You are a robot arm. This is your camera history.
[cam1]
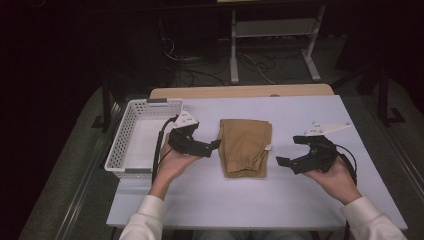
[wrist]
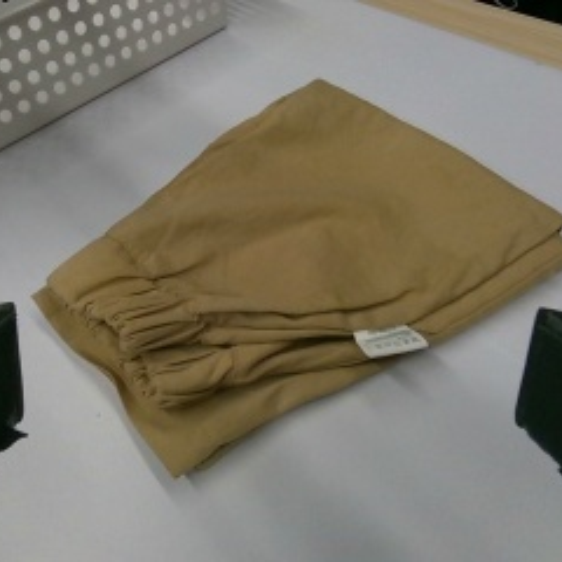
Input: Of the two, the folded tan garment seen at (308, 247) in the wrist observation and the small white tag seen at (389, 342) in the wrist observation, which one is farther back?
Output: the folded tan garment
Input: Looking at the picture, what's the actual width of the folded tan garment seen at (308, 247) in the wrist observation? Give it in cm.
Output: about 21.9 cm
